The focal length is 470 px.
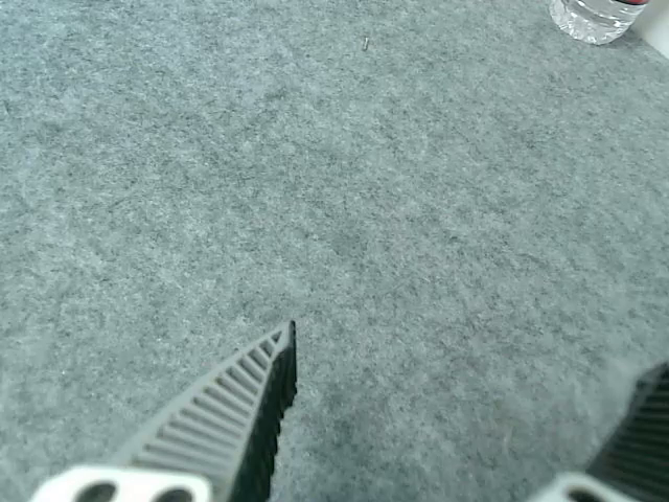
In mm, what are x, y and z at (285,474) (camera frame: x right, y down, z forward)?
(-11, 64, 133)

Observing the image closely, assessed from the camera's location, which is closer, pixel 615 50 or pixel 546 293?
pixel 546 293

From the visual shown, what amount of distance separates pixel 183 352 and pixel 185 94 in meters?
0.097

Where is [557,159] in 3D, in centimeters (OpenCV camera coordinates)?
(10.3, -3.8, 21.1)

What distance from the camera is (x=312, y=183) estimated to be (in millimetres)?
178

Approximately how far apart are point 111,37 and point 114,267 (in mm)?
92

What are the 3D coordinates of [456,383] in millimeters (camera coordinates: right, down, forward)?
(43, 45, 155)

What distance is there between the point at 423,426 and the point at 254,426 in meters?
0.080

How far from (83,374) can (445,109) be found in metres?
0.171

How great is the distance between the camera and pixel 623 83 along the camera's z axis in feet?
0.814

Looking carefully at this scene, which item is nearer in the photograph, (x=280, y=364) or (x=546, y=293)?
(x=280, y=364)

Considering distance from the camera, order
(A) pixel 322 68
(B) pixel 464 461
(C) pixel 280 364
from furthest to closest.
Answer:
(A) pixel 322 68 > (B) pixel 464 461 > (C) pixel 280 364

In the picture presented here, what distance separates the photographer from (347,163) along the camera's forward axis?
0.606ft

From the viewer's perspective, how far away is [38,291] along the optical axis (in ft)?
0.467

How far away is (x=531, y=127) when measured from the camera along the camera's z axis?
0.216 meters

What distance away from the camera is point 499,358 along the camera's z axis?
0.535 ft

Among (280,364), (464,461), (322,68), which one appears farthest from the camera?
(322,68)

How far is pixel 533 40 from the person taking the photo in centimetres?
24.5

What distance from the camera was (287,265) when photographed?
0.527ft

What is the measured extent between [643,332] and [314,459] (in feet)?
0.453

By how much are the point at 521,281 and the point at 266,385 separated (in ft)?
0.390

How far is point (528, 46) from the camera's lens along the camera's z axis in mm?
241

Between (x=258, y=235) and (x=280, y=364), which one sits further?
(x=258, y=235)
